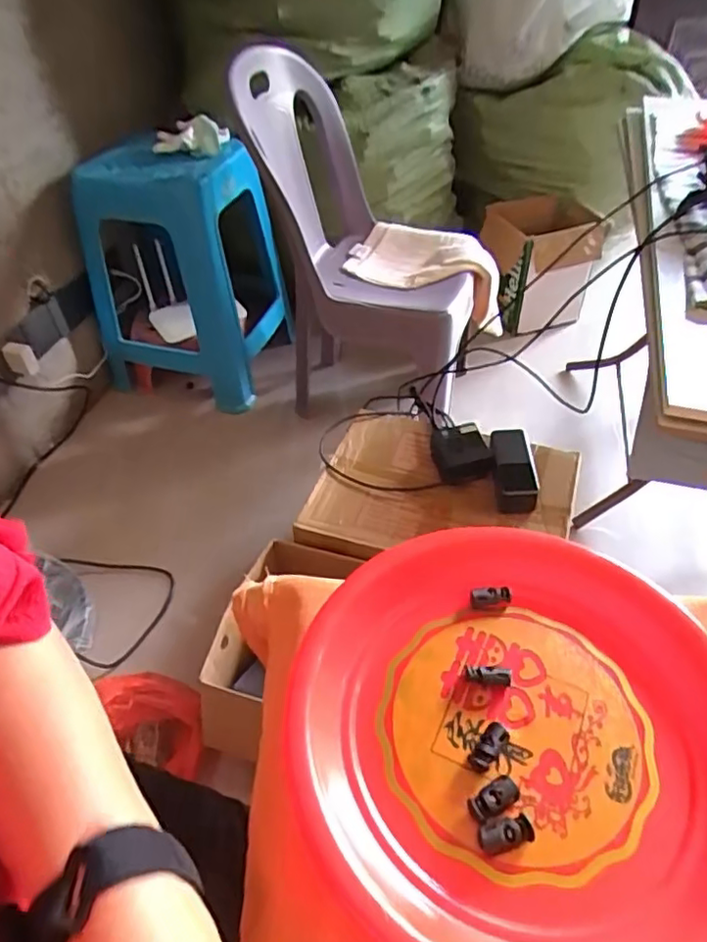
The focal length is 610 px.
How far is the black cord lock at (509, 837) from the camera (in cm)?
31.1
